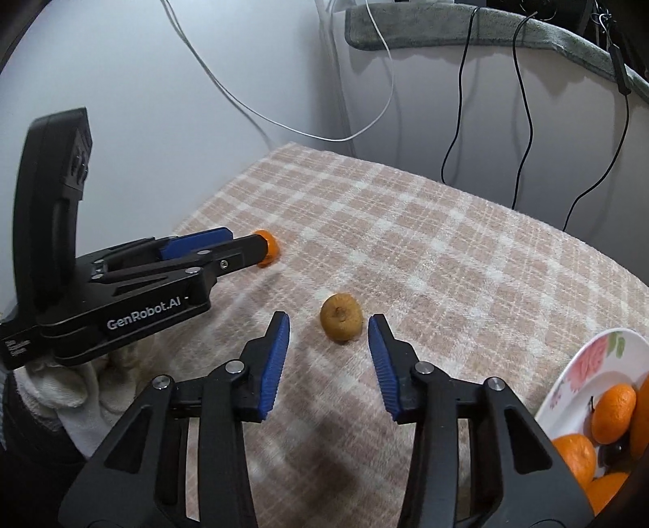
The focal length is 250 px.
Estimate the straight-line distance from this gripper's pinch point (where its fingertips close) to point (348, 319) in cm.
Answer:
1.4

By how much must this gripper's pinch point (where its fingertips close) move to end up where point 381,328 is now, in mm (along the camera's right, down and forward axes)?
(23, -5, -23)

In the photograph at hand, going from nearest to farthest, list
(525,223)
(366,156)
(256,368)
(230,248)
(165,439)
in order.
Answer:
(165,439) < (256,368) < (230,248) < (525,223) < (366,156)

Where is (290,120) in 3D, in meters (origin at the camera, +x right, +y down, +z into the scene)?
(-0.057, -0.215, 0.351)

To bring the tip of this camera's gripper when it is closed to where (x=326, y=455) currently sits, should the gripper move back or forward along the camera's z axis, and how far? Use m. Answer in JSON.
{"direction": "back", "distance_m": 0.025}

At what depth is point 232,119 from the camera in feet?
0.90

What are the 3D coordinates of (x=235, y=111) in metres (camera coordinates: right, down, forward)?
(-0.119, -0.190, 0.273)

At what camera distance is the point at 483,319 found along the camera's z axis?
0.439 feet

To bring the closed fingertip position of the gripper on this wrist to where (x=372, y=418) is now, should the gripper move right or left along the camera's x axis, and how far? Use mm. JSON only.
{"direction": "right", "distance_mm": 24}

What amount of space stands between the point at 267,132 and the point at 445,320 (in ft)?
1.09

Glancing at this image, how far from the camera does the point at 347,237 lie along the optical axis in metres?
0.20

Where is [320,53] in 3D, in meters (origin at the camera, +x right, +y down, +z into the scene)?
(-0.011, -0.346, 0.323)

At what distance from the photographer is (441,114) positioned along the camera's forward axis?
317 millimetres

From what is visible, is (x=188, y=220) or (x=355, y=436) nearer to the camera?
(x=355, y=436)

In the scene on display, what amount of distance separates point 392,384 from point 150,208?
29.6 centimetres

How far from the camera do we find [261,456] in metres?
0.11

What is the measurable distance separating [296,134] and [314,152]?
0.10 meters

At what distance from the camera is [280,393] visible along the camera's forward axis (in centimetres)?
13.3

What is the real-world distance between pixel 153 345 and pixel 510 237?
0.31 metres

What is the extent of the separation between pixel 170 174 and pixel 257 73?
0.18 metres

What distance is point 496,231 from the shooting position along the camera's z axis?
17.4 cm

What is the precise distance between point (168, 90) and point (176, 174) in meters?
0.10

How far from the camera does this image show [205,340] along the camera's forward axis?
0.16 metres

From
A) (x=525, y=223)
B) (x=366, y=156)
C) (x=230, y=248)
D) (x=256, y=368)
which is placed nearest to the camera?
(x=256, y=368)

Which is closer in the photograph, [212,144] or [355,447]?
[355,447]

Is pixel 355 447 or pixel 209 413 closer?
pixel 209 413

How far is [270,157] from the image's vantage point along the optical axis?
0.31m
